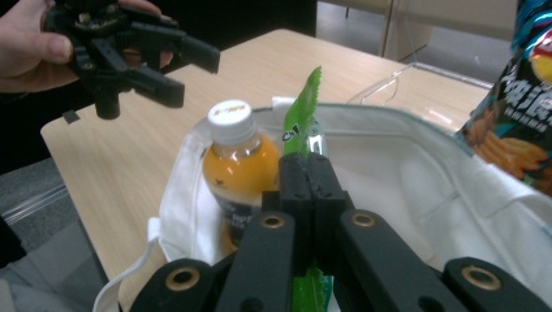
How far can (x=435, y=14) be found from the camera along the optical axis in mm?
1439

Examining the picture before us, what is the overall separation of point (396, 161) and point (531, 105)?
0.416 ft

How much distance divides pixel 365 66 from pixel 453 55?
1.757 meters

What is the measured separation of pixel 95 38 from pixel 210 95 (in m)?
0.303

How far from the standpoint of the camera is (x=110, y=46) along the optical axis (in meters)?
0.234

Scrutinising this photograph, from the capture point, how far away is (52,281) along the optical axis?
32.3 cm

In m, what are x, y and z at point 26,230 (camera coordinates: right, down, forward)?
(-0.936, 0.279, 1.058)

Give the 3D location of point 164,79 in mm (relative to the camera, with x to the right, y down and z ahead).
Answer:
(-85, -59, 218)

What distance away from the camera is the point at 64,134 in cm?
47.8

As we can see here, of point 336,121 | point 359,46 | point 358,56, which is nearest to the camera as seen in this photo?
point 336,121

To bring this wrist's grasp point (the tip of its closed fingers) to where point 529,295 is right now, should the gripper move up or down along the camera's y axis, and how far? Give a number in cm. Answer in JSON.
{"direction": "down", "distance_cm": 1.8}

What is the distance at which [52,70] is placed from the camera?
0.886ft

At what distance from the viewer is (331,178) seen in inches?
3.53

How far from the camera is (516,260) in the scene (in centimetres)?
15.2

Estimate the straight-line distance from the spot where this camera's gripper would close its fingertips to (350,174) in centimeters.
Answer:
22.6

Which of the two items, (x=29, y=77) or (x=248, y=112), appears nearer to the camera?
(x=248, y=112)

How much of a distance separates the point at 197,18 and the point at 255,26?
359mm

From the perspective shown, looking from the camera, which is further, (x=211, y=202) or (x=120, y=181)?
(x=120, y=181)

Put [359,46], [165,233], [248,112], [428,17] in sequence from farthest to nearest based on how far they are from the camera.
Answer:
[359,46] > [428,17] > [165,233] > [248,112]

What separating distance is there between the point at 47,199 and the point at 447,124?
1404 millimetres

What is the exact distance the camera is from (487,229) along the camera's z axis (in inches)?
6.62

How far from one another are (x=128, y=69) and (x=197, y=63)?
7.8 centimetres

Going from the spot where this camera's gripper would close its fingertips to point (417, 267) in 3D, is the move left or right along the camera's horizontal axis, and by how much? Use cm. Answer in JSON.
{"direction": "right", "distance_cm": 1.9}

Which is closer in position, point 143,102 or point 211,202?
point 211,202

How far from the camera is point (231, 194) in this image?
199 mm

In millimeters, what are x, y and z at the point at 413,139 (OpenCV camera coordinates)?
(104, -13, 214)

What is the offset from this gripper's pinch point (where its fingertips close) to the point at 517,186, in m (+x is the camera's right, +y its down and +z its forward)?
(0.120, 0.009, 0.038)
